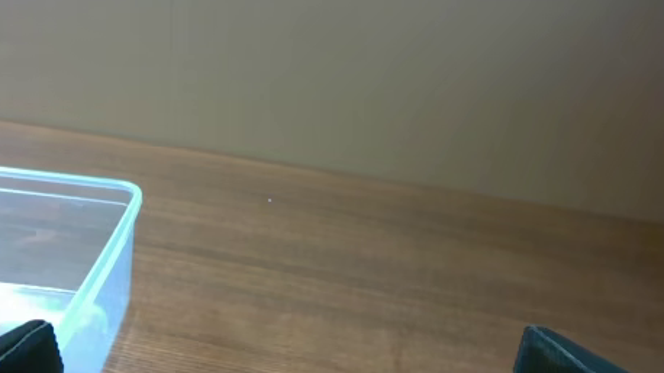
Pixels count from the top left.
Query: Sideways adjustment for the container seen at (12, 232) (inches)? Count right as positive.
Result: -8.0
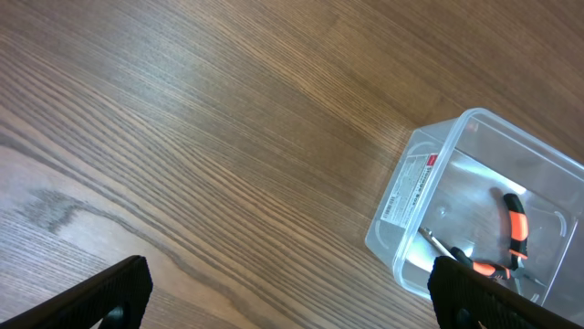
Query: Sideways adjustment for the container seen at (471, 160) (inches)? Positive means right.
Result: +9.1
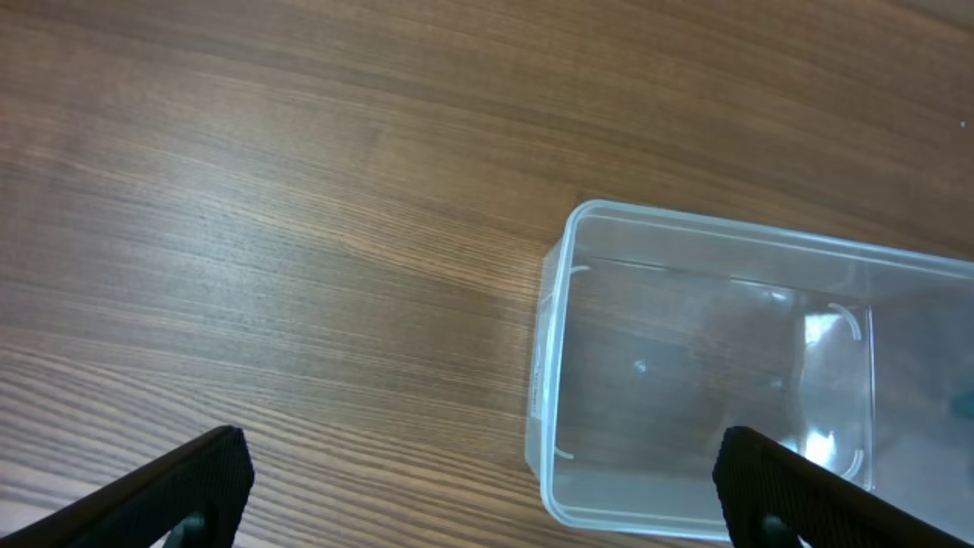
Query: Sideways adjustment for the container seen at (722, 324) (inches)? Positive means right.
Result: +7.4
